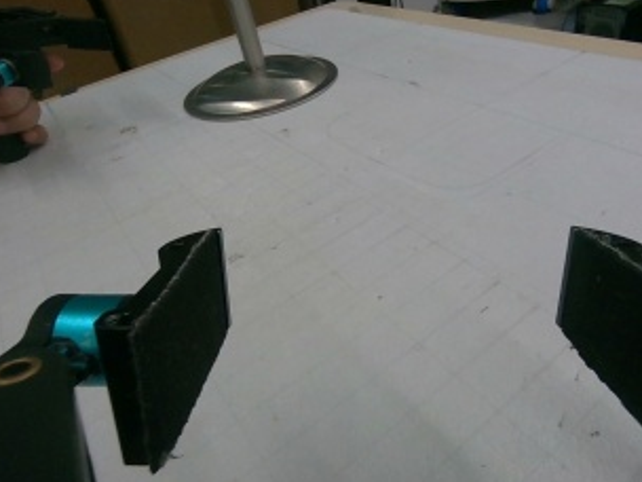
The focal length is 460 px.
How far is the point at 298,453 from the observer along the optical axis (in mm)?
156

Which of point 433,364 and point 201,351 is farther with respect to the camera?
point 433,364

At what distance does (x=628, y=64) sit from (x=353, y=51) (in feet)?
0.837

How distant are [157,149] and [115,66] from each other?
1.721m

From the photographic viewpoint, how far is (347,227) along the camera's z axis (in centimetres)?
24.7

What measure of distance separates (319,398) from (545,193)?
0.161 meters

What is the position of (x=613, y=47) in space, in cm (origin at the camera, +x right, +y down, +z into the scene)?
(24.5, -16.2, 36.8)

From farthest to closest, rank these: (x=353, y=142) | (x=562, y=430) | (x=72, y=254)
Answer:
(x=353, y=142) → (x=72, y=254) → (x=562, y=430)

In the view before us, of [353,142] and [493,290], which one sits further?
[353,142]

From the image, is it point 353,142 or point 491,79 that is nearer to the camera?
point 353,142

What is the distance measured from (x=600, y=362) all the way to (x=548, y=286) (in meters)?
0.110

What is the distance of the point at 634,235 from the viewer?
0.202m

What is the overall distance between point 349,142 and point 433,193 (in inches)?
3.55

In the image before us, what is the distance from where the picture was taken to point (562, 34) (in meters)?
0.411

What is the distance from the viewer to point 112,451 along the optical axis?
17.2 centimetres

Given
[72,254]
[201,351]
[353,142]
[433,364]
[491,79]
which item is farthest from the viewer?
[491,79]

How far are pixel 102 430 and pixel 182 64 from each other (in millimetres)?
479

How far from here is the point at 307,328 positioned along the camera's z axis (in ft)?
0.651

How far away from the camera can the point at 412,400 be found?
0.532 feet

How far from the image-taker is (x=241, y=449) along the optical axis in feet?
0.530

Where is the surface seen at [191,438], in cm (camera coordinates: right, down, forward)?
(-4.7, 7.1, 16.9)

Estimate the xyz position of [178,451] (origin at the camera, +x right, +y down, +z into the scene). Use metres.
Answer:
(-0.050, 0.075, 0.166)

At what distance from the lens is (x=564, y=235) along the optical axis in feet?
0.693
